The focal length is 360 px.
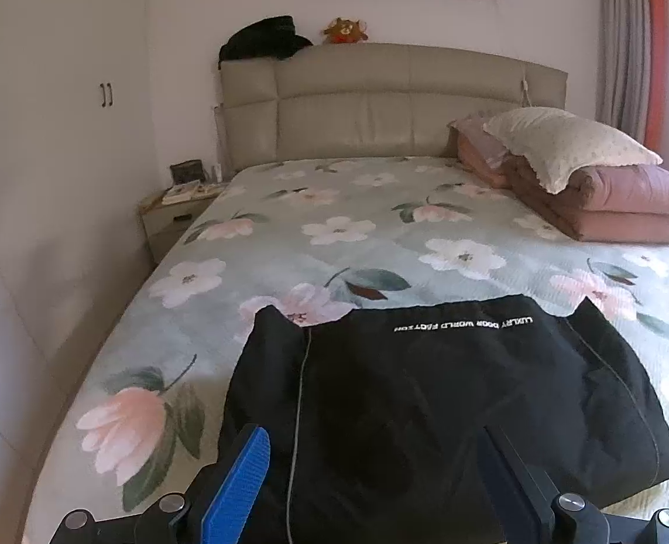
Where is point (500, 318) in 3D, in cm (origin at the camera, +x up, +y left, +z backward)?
(-5.3, -20.0, -40.2)

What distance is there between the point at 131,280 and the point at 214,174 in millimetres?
780

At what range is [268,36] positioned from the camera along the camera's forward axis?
5.162 ft

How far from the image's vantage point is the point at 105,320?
1446mm

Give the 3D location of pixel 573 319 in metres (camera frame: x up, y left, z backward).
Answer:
(-0.059, -0.351, -0.445)

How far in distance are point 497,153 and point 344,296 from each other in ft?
3.51

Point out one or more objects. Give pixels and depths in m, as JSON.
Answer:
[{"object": "nightstand", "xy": [178, 209], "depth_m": 1.733}, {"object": "black garment", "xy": [442, 426], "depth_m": 0.283}, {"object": "bed", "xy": [360, 238], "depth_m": 0.898}]

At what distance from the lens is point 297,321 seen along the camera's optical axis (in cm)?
60.1

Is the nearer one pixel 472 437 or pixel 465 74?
pixel 472 437

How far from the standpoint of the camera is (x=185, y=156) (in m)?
2.00

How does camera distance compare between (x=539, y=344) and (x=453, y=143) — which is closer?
(x=539, y=344)

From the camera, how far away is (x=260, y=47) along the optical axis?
62.34 inches

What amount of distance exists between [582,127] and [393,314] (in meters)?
1.09

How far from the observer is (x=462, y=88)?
1.66 m

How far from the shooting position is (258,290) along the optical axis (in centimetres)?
70.3

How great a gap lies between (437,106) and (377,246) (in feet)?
4.08

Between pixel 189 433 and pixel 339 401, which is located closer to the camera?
pixel 339 401

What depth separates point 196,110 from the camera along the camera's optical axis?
1872mm
